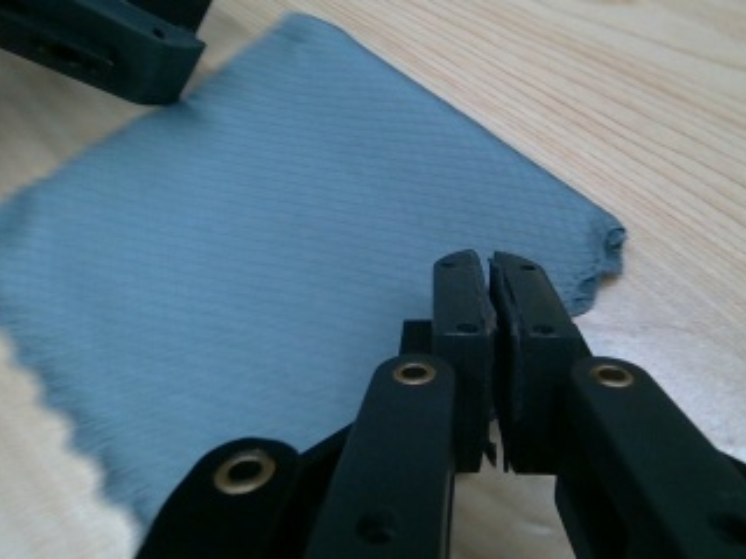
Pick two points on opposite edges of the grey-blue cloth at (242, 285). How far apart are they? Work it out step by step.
Real span: about 12.5 cm
Edges: (54, 405), (485, 132)
Span in pixels = sqrt((485 - 54)^2 + (405 - 132)^2) = 510 px
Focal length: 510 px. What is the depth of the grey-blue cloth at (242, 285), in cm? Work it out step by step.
Distance from the camera = focal length * real span / span in pixels = 510 * 12.5 / 510 = 12.5 cm
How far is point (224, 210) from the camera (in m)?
0.132
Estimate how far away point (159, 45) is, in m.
0.125
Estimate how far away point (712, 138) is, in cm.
14.2
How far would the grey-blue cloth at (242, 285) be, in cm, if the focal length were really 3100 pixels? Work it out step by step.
Distance from the camera = focal length * real span / span in pixels = 3100 * 12.5 / 510 = 76.0 cm
